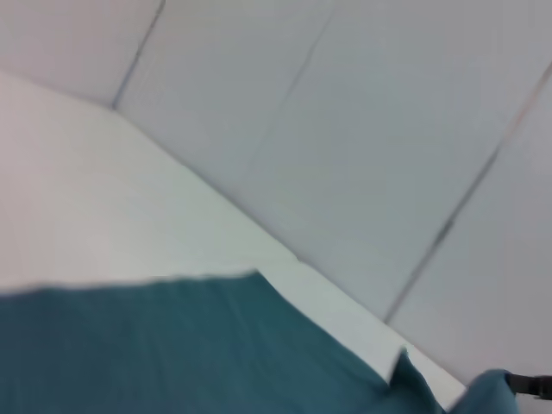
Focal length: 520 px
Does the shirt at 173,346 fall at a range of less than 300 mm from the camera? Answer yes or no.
No
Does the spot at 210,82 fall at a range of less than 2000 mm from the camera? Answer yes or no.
Yes
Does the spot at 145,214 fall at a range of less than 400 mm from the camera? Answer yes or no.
No
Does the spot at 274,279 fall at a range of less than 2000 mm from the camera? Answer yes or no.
Yes
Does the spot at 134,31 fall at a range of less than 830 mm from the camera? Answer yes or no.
No
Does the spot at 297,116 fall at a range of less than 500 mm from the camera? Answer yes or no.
No
